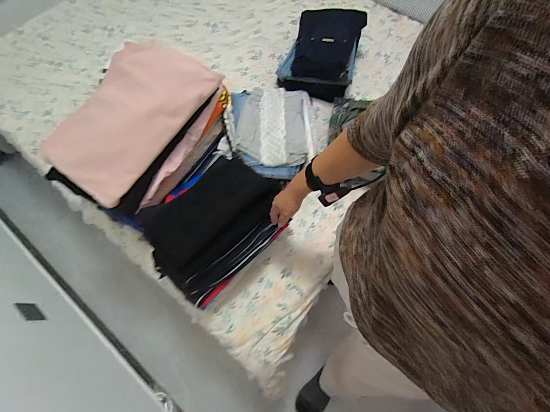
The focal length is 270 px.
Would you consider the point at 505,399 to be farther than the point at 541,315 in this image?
Yes

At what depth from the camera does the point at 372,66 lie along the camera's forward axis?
3.780ft

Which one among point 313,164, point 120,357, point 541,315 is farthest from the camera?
point 120,357

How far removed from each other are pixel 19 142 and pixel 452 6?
58.69 inches

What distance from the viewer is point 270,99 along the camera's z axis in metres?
0.966

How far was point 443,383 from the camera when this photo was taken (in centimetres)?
27.9

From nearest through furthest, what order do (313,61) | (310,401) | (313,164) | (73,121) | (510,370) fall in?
(510,370)
(313,164)
(73,121)
(313,61)
(310,401)

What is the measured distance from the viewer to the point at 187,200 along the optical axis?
674mm

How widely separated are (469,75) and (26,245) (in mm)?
1982

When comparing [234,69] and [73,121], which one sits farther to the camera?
[234,69]

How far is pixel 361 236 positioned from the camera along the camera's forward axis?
38.3 cm

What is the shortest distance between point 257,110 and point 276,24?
1.829 feet

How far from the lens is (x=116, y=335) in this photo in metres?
1.302

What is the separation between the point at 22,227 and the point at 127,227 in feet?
3.591

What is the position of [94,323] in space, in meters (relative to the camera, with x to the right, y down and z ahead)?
(-0.856, 0.558, 1.300)

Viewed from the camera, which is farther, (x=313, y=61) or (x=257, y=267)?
(x=313, y=61)

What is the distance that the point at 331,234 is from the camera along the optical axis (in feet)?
2.956

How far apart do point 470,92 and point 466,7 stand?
0.053 metres

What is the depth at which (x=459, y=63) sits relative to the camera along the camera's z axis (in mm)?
180

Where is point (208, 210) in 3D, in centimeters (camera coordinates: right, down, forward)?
(-16.2, 1.0, 66.6)

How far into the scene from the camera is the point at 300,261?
877 millimetres

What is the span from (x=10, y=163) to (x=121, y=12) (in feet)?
3.821

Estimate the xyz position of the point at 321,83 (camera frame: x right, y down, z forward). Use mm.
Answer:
(174, -460, 1027)
